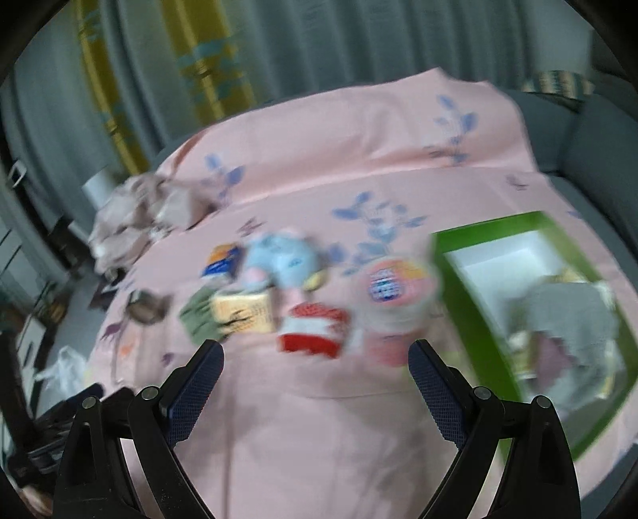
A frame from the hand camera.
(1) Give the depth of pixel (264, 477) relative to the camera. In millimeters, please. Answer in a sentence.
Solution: The camera is separated from pixel (264, 477) by 178 mm.
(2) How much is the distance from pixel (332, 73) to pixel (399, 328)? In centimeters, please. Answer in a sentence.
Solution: The distance of pixel (332, 73) from pixel (399, 328) is about 98 cm.
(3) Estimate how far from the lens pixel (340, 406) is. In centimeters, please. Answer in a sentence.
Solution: Pixel (340, 406) lies at roughly 22 cm from the camera.
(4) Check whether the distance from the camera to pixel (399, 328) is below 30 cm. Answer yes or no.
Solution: yes
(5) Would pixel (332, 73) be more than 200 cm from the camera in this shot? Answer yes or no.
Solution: no
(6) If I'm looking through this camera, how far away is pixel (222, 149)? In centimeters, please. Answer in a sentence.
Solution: From where the picture was taken, pixel (222, 149) is about 53 cm away.
